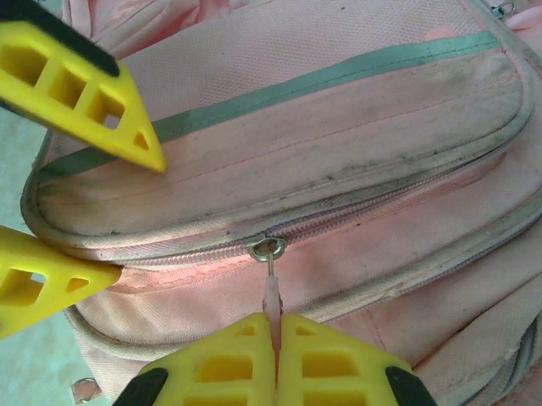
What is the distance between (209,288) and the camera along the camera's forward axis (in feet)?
0.425

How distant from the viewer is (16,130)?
432 mm

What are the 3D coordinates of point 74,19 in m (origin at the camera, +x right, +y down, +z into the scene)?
(-0.154, -0.146, 0.257)

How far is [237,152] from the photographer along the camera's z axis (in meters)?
0.130

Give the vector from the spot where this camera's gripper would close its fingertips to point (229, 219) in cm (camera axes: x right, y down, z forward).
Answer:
(-1.4, -3.1, 1.6)

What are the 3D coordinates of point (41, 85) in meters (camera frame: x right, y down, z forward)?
(-0.066, -0.035, 0.094)

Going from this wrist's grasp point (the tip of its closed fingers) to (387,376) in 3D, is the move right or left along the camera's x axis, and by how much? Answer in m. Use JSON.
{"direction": "right", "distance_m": 0.021}

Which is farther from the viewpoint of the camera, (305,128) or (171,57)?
(171,57)

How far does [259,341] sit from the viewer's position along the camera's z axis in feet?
0.243

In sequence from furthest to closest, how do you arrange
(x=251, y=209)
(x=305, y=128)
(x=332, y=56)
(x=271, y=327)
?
(x=332, y=56) > (x=305, y=128) > (x=251, y=209) > (x=271, y=327)

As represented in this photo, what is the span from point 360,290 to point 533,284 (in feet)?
0.223

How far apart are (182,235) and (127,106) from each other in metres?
0.048

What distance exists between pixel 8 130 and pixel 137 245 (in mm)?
465

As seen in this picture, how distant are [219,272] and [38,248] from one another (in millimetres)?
61

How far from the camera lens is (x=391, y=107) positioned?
0.139m

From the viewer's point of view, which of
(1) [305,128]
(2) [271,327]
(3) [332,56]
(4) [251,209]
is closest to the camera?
(2) [271,327]

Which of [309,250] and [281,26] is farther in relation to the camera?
[281,26]

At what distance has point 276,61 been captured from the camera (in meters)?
0.170

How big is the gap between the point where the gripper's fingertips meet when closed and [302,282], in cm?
3.4

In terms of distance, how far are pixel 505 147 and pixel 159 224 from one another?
13.5cm

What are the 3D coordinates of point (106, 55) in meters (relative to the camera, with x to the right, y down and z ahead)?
(-0.054, -0.050, 0.108)

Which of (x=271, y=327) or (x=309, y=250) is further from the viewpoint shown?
(x=309, y=250)

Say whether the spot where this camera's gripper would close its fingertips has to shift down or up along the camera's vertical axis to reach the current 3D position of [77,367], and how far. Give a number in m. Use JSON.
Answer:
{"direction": "down", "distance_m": 0.079}

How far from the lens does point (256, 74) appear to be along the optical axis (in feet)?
0.550

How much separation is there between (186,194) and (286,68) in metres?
0.089

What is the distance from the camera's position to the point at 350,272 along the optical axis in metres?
0.126

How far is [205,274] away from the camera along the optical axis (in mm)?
130
